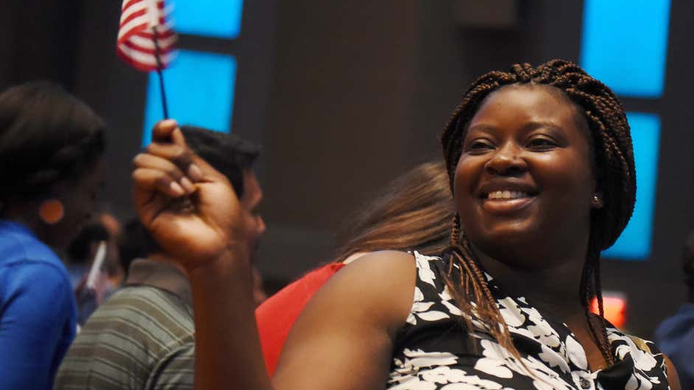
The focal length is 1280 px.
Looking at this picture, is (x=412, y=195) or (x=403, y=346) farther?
(x=412, y=195)

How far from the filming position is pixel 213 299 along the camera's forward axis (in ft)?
4.33

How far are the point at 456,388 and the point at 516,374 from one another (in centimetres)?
9

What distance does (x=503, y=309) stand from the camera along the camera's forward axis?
1720 mm

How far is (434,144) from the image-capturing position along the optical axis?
7.49m

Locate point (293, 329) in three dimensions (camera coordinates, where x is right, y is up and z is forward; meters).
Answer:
(-0.07, -0.16, 1.56)

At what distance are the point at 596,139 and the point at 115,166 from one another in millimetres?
6606

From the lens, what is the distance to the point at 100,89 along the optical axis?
8277 mm

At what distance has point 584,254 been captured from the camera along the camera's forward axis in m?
1.89

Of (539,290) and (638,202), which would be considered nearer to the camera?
(539,290)

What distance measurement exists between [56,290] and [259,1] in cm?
567

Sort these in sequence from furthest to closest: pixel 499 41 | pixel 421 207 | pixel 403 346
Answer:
1. pixel 499 41
2. pixel 421 207
3. pixel 403 346

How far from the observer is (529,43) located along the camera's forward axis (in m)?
7.56

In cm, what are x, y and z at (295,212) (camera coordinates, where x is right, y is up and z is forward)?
(-32, -11, 799)

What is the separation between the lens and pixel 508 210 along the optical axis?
5.75ft

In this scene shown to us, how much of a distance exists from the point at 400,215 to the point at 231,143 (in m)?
0.62

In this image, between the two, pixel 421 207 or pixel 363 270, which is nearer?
pixel 363 270

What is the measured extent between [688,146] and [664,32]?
72cm

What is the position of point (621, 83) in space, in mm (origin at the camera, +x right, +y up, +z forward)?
(1671, 678, 7747)

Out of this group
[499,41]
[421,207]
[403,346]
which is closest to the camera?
[403,346]

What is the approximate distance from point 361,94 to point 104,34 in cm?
176

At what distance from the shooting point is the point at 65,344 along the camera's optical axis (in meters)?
2.93

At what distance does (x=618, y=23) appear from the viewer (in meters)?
7.77
